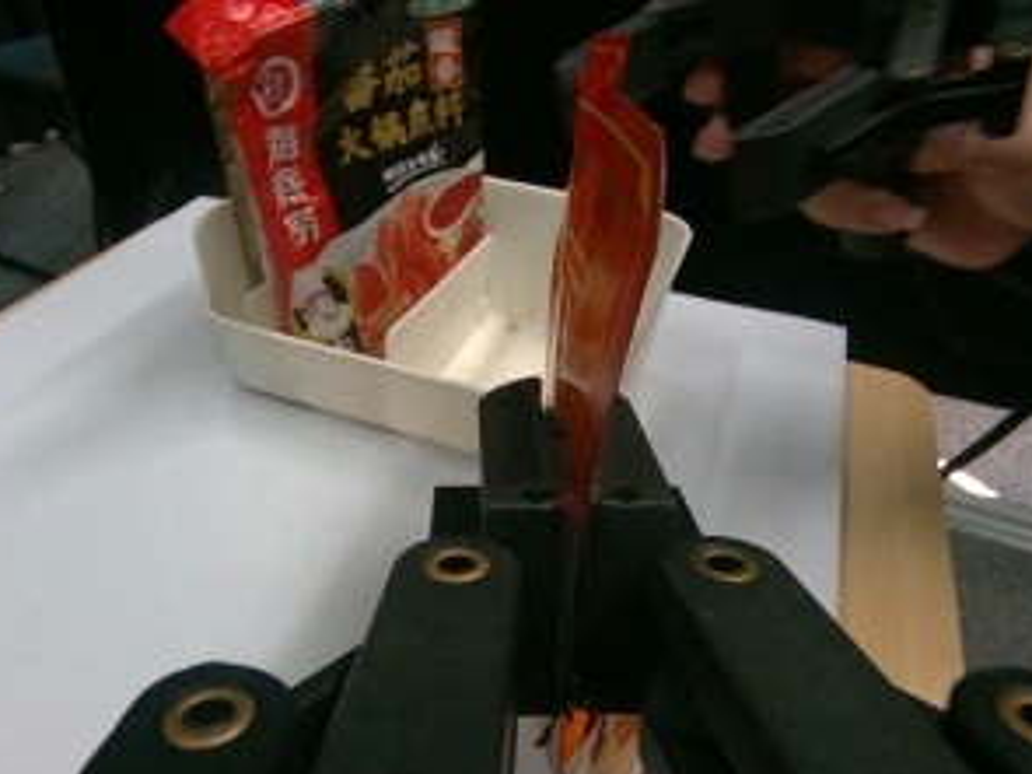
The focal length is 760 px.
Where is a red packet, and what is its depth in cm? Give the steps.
Position in the image: (613, 222)
Opposite edges: (569, 516), (626, 99)
Apparent span = √((626 − 569)² + (516 − 99)²) = 421 px
Physical span ≈ 4.3 cm
Depth = focal length × physical span / apparent span = 760 × 4.3 / 421 = 7.8 cm
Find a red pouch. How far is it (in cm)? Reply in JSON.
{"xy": [348, 134], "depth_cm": 35.5}
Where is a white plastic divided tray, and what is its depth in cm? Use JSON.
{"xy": [467, 341], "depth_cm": 45.6}
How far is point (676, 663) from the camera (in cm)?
7.2
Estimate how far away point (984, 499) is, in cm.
125.5
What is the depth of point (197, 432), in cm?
39.6
